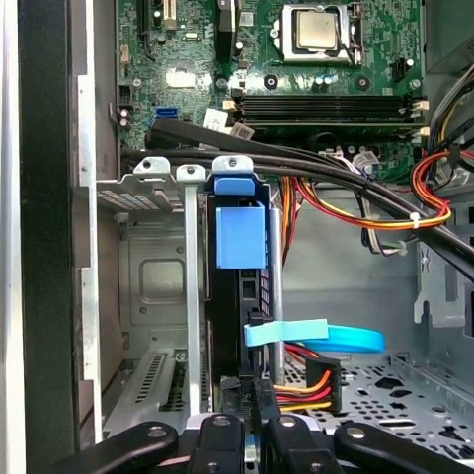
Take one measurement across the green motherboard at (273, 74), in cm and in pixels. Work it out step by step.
Physical size ≈ 24.4 cm
Edges: (118, 74), (421, 74)
Apparent size = 421 - 118 = 303 px
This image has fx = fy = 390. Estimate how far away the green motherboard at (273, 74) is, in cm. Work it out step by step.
Depth = focal length · physical size / apparent size = 390 · 24.4 / 303 = 31.4 cm
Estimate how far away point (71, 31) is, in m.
0.15
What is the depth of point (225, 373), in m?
0.17
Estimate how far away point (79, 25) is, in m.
0.15
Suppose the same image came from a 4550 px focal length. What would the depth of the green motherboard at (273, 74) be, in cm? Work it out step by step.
Depth = focal length · physical size / apparent size = 4550 · 24.4 / 303 = 366.4 cm
